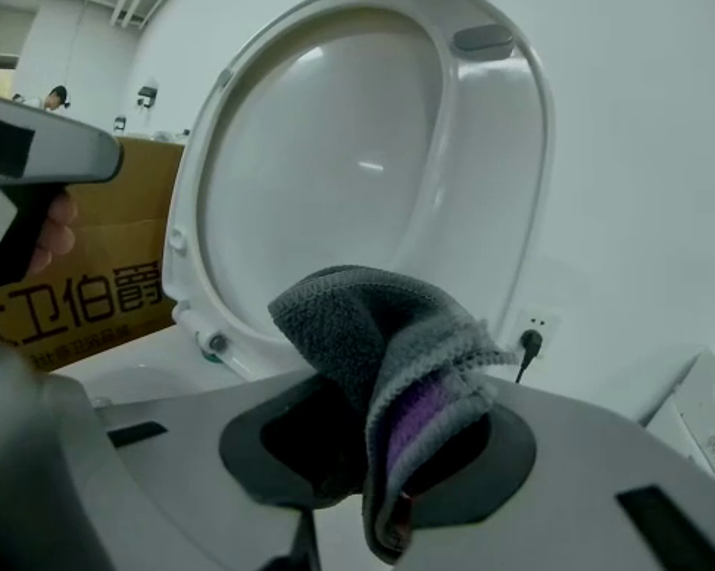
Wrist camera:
The actual distance between the point at <287, 96> and the grey cloth at <384, 346> is close to 21.5 centimetres.
Between the grey cloth at <384, 346> and the point at <262, 136>, the lens is nearest to the grey cloth at <384, 346>.
In this image, the depth of the point at <271, 167> is roughly 17.0 centimetres.
The distance separating the point at <271, 167> and the point at <228, 156> is roughly 7.1 centimetres.
Measured from the camera, the point at <258, 256> is 19.0 centimetres away.
Comparing the point at <228, 156> and the point at <392, 171>, the more distant object is the point at <228, 156>.
